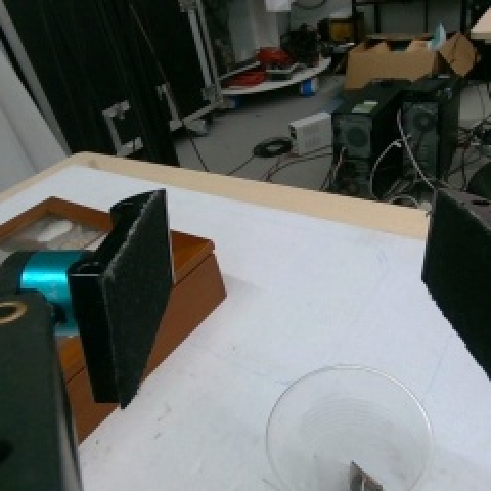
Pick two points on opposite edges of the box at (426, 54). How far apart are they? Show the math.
Real size ≈ 69.7 cm
Edges: (348, 64), (476, 49)
Apparent size = √((476 − 348)² + (64 − 49)²) = 129 px
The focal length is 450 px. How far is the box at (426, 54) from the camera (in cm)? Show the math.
Depth = focal length × real size ÷ apparent size = 450 × 69.7 ÷ 129 = 243.1 cm
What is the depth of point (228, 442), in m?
0.297
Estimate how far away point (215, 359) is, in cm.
35.7
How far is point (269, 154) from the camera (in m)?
2.322
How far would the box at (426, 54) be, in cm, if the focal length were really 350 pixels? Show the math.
Depth = focal length × real size ÷ apparent size = 350 × 69.7 ÷ 129 = 189.1 cm
